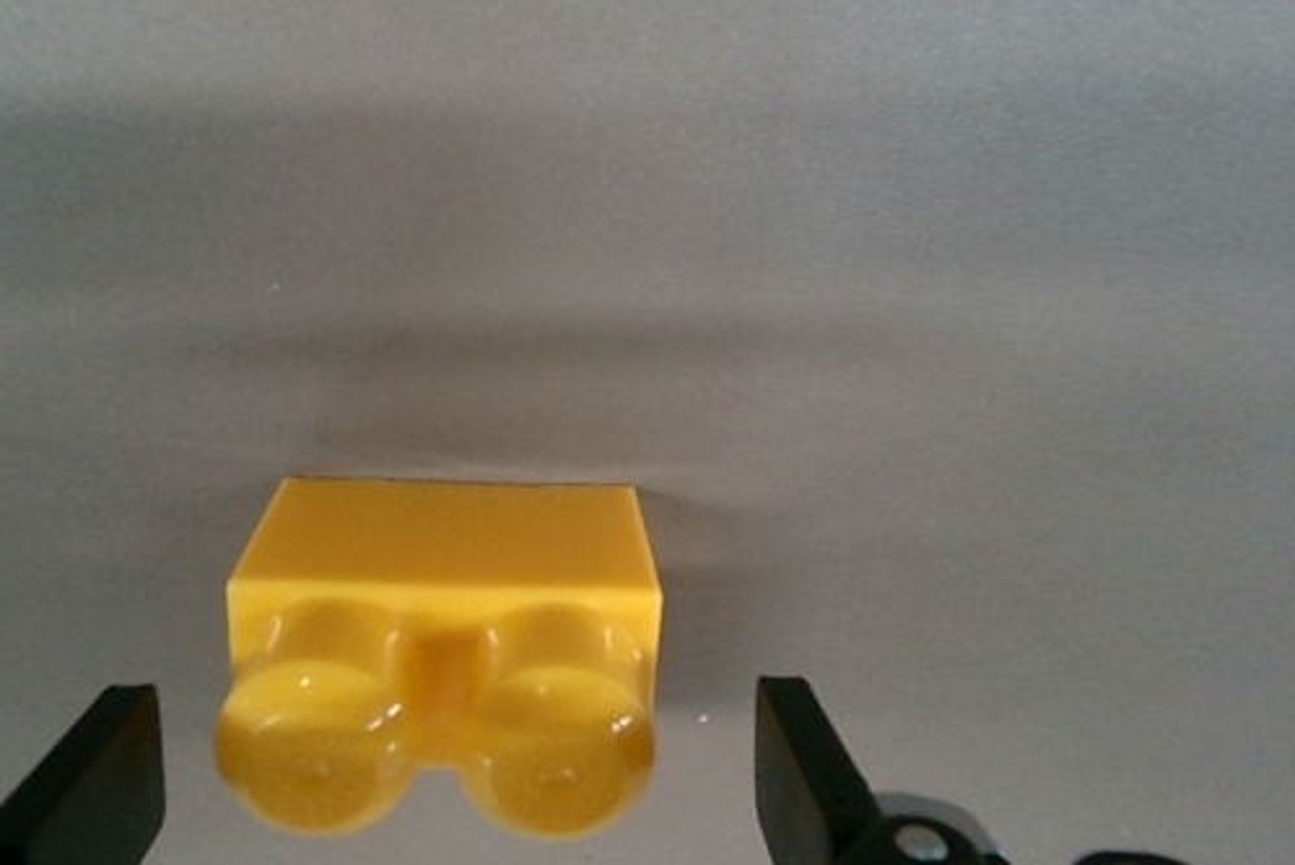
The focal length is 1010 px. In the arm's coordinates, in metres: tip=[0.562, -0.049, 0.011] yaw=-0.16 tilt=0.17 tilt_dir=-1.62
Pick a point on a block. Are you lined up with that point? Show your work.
Block: pixel (445, 596)
Where the gripper would land: (464, 700)
Error right in the picture ~ -0.001 m
Error up in the picture ~ 0.025 m
Picture right, in the arm's axes = (cos(yaw), sin(yaw)) = (cos(-0.16), sin(-0.16)) = (0.987, -0.159)
Picture up, in the arm's axes = (-sin(yaw), cos(yaw)) = (0.159, 0.987)
Move = error right * picture right + error up * picture up = -0.001 * (0.987, -0.159) + 0.025 * (0.159, 0.987) = (0.003, 0.025) m
Goal = tip + move = (0.562, -0.049) + (0.003, 0.025) = (0.565, -0.024) m
Length of the move = sqrt(0.003**2 + 0.025**2) = 0.025 m
Lined up (within 0.02 m)? 0.025 >= 0.02, so no
